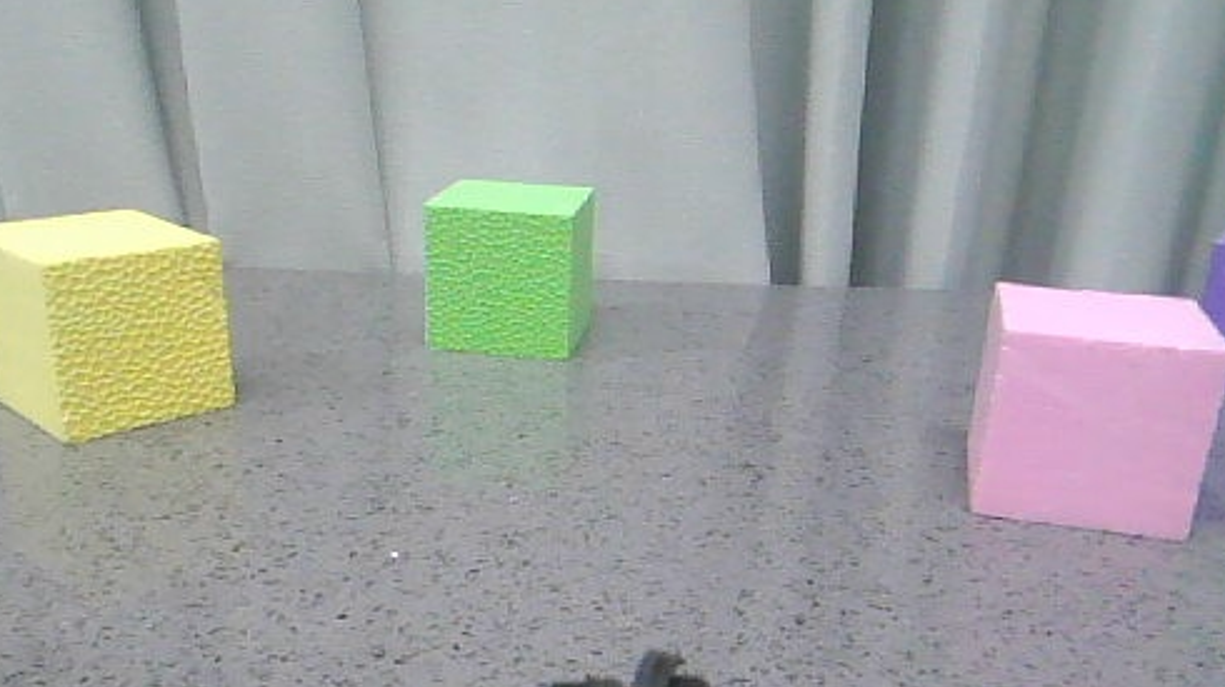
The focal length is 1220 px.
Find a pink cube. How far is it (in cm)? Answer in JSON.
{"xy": [1103, 385], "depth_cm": 35.6}
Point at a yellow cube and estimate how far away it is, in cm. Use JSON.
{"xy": [103, 306], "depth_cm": 39.4}
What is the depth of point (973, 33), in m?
0.614
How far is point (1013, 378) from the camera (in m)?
0.362
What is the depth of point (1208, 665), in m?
0.303
